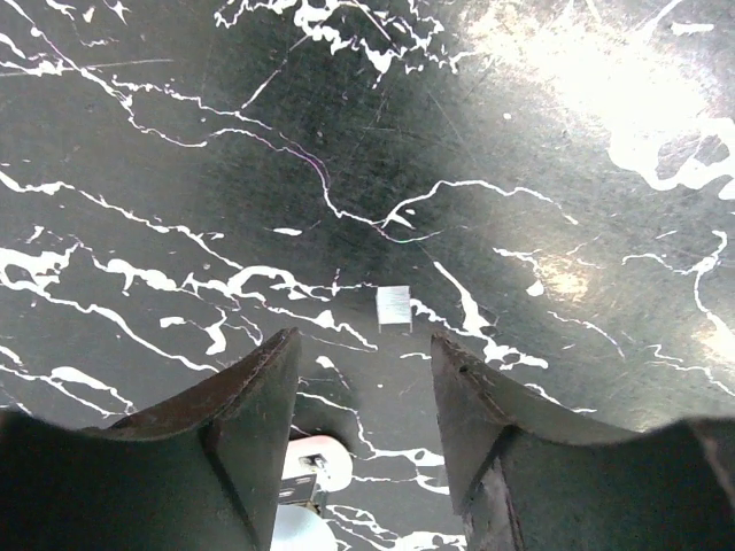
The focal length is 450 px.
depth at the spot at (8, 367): 21.3 cm
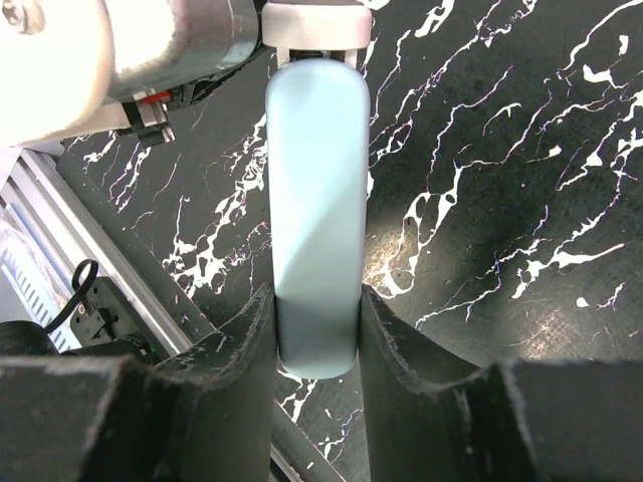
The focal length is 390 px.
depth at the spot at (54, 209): 43.4 cm
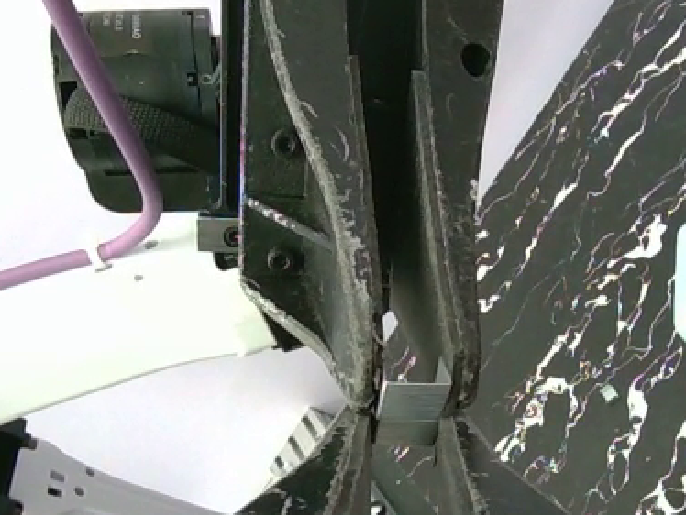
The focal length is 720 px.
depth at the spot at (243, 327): 32.1 cm
